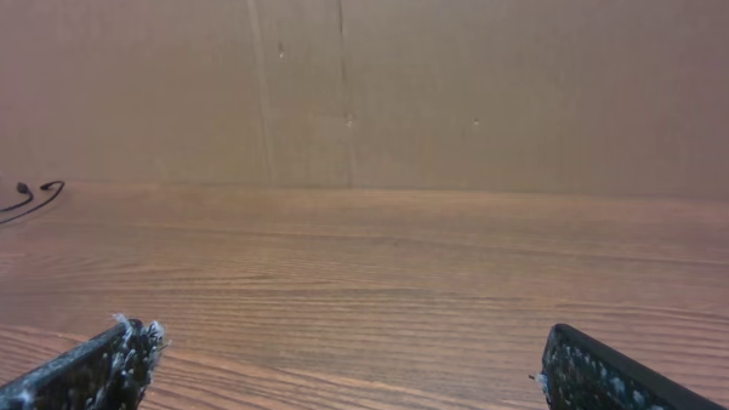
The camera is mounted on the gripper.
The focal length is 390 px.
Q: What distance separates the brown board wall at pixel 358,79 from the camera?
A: 59.3 cm
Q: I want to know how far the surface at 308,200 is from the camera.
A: 63.3 cm
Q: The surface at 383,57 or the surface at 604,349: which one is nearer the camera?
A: the surface at 604,349
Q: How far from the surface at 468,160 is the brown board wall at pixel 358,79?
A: 21.0 cm
